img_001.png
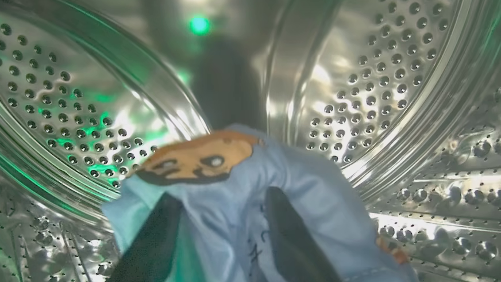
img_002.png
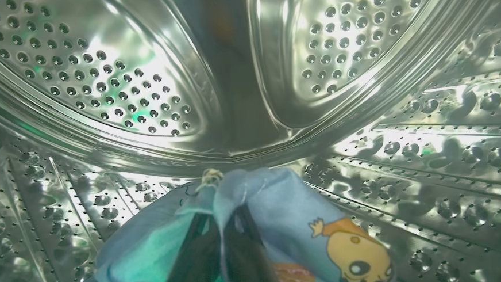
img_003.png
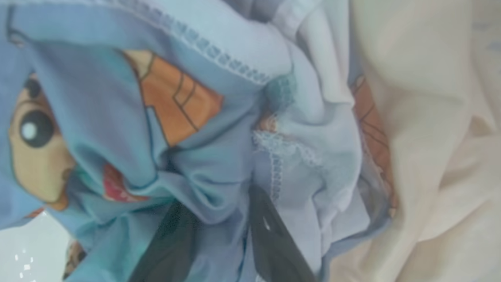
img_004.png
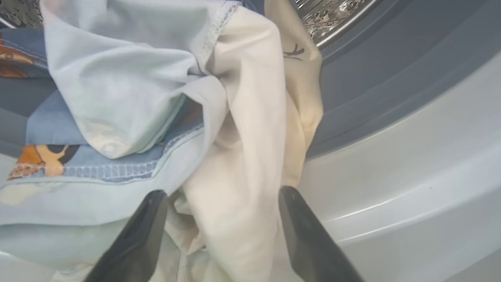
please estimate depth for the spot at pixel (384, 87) 12.9 cm
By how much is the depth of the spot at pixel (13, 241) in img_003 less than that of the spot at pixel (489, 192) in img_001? 10.8 cm
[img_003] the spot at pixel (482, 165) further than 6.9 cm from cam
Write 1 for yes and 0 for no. 1
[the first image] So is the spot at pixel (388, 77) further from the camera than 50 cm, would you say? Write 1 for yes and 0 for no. 0
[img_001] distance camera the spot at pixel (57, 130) 27.9 cm
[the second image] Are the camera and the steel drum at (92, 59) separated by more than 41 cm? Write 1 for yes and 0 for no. 0
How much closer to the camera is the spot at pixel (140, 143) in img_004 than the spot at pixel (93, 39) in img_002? 14.2 cm
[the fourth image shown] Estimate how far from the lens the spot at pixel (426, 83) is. 12.5 cm
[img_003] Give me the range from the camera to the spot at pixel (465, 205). 11.3 cm
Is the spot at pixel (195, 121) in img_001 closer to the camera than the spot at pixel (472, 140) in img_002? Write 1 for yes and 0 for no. 0
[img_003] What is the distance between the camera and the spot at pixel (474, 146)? 11.0 cm
